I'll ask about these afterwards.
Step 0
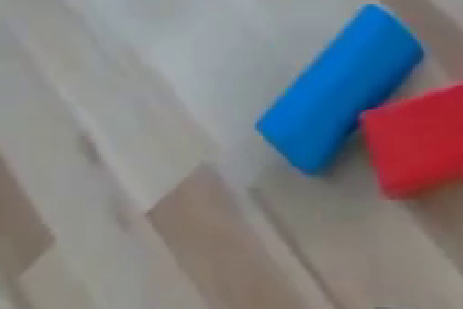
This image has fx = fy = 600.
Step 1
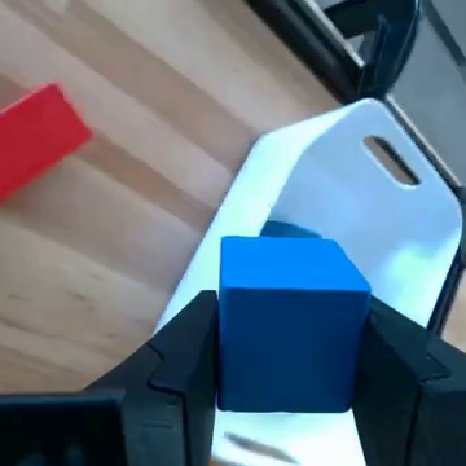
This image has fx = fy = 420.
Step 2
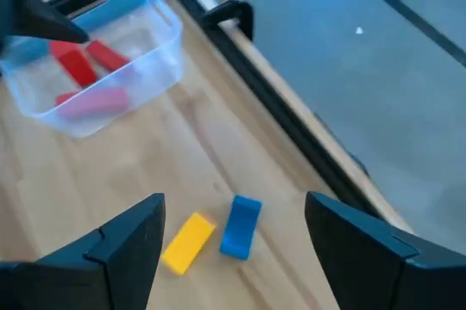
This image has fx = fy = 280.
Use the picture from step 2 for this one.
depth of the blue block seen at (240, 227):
305 millimetres
